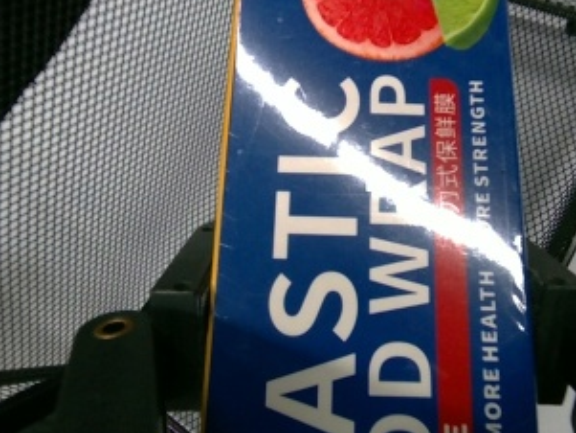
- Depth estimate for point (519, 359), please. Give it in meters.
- 0.065 meters
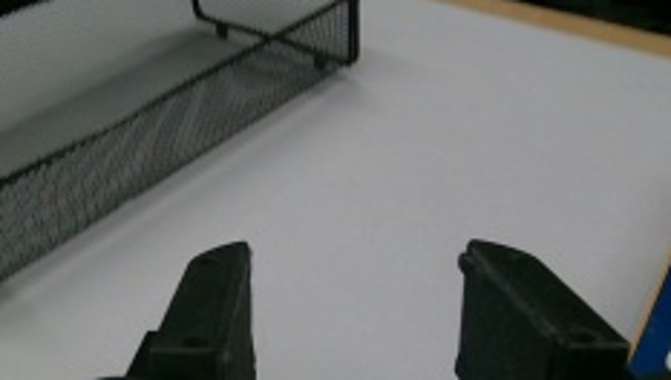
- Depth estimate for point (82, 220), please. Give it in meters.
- 0.321 meters
